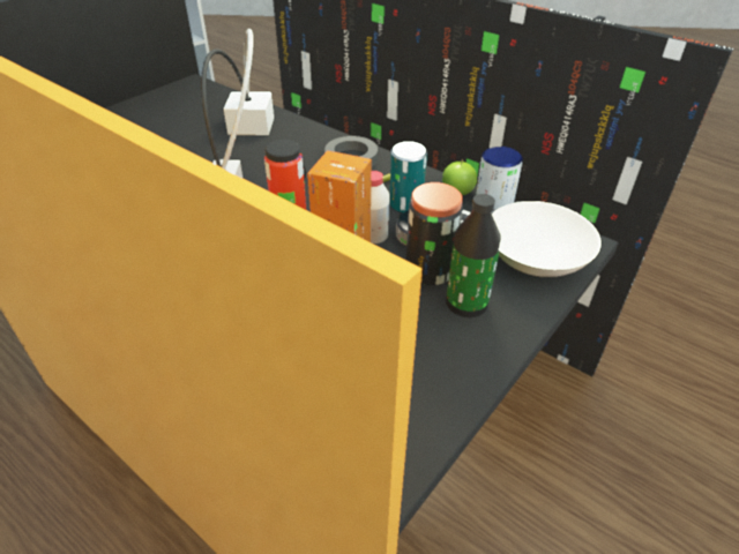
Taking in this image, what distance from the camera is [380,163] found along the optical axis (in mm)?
1243

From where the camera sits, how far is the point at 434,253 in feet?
2.934

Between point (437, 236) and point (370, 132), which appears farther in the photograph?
point (370, 132)

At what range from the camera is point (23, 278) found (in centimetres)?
107.9

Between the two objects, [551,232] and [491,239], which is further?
[551,232]

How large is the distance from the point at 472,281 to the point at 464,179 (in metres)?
0.332

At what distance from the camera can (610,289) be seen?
150.2 centimetres

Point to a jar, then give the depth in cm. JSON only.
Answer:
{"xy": [433, 230], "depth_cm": 86.5}

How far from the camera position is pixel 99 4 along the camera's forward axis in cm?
132.2

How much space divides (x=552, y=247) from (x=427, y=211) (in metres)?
0.298

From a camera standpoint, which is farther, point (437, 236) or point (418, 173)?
point (418, 173)

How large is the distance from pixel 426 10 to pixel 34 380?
60.00 inches

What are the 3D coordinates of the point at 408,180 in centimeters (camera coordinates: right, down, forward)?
(7.2, -17.8, 104.7)

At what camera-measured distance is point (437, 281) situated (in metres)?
0.935

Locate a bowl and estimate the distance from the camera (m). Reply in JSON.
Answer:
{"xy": [545, 238], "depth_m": 1.034}

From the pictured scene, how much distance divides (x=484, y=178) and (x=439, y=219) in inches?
10.14

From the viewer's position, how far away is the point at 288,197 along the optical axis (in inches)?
40.53

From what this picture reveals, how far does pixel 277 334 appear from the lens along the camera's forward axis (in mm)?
499

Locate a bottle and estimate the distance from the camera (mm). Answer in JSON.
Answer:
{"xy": [473, 260], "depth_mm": 814}

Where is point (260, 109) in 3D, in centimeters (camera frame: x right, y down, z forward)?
(-24.9, -38.3, 129.1)
